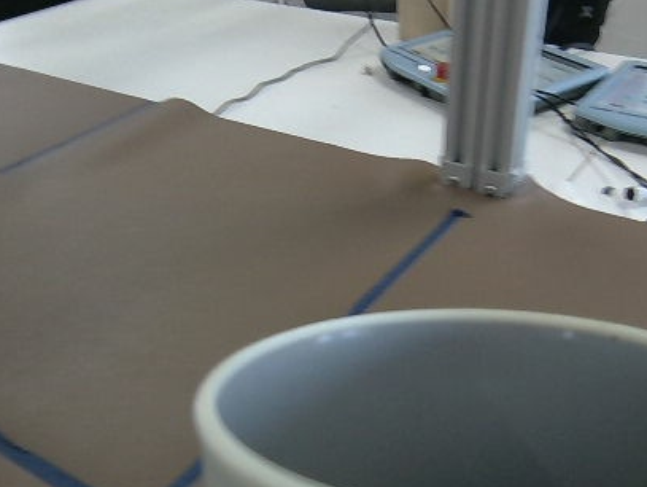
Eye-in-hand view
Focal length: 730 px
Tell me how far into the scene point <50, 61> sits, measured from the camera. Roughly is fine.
1.29 metres.

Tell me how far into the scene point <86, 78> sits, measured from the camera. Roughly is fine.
1.21 metres.

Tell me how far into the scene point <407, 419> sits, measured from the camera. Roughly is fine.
0.14 metres.

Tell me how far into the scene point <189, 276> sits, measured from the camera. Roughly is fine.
0.54 metres.

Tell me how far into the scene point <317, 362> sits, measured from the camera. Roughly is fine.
0.12 metres.

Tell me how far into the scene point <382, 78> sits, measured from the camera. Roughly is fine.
1.14 metres.

